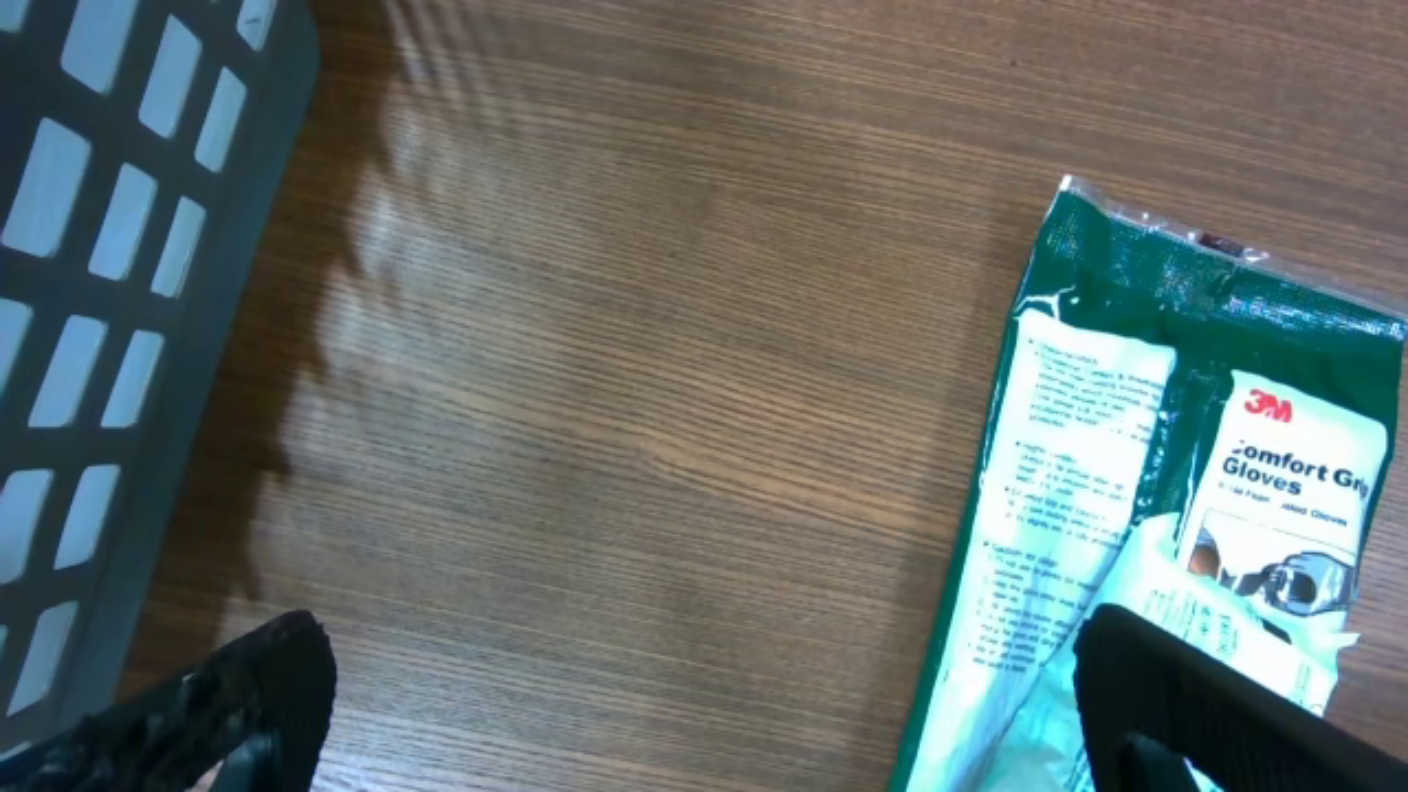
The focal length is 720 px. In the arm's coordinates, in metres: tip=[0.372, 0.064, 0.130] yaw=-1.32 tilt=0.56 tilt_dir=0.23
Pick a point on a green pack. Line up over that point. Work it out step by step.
Green pack: pixel (1195, 403)
Going straight down, the gripper lands at: (689, 545)
Offset right in the image ≈ 0.164 m
Offset up in the image ≈ 0.047 m
Image right, in the arm's axes = (cos(yaw), sin(yaw)) = (cos(-1.32), sin(-1.32)) = (0.248, -0.969)
Image up, in the arm's axes = (-sin(yaw), cos(yaw)) = (0.969, 0.248)
Move = offset right * image right + offset up * image up = 0.164 * (0.248, -0.969) + 0.047 * (0.969, 0.248) = (0.086, -0.147) m
Target = tip + move = (0.372, 0.064) + (0.086, -0.147) = (0.458, -0.083) m
Distance to move = sqrt(0.086^2 + (-0.147)^2) = 0.170 m
Already lined up (within 0.02 m)? 0.170 >= 0.02, so no
